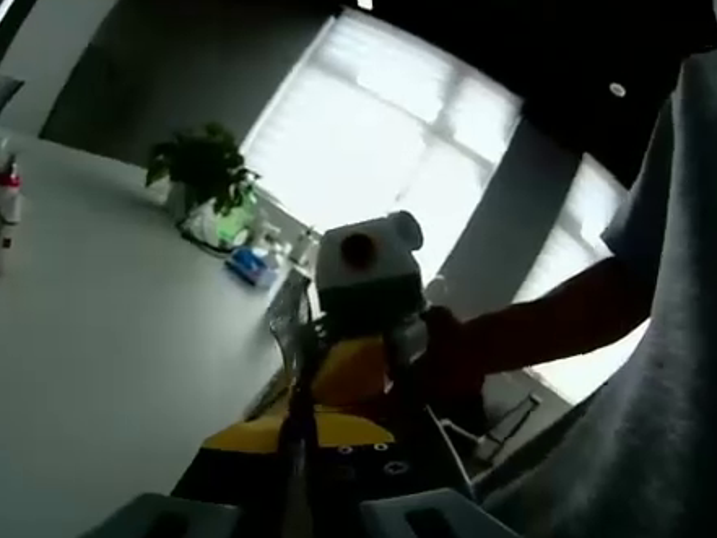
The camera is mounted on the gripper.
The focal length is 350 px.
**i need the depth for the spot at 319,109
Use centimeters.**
249.2cm

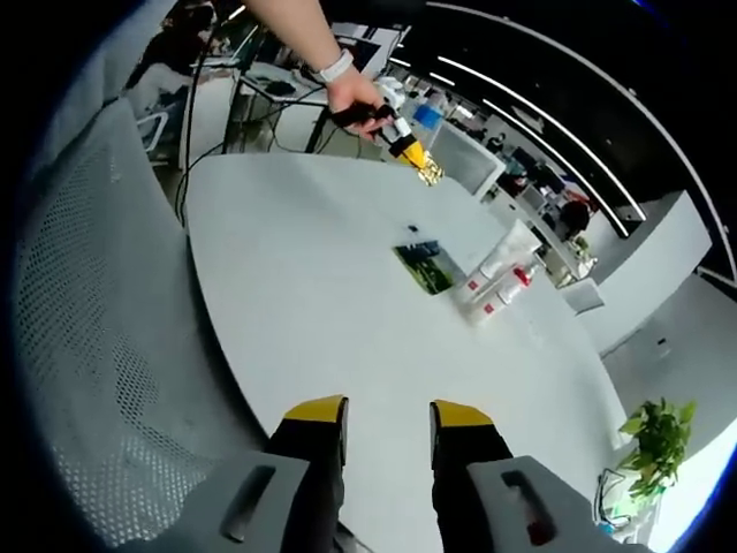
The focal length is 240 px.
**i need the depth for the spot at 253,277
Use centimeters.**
27.0cm

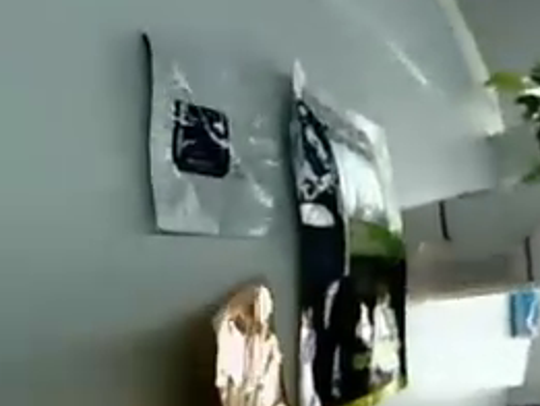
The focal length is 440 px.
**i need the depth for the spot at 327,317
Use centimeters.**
17.5cm

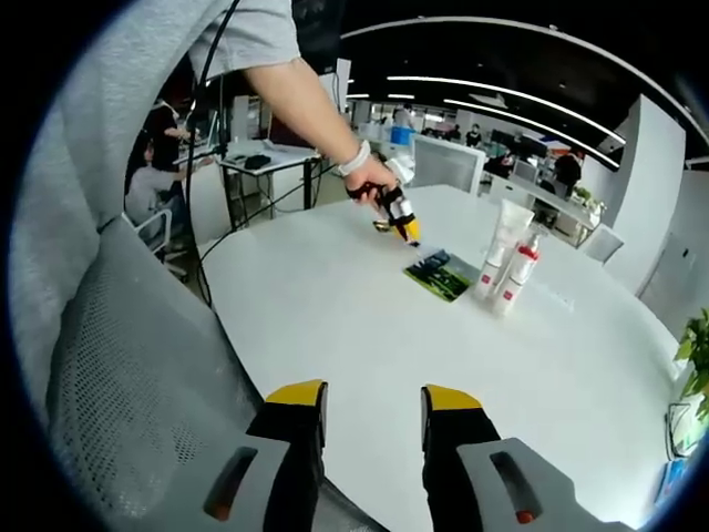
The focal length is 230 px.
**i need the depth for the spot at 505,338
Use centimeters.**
33.3cm

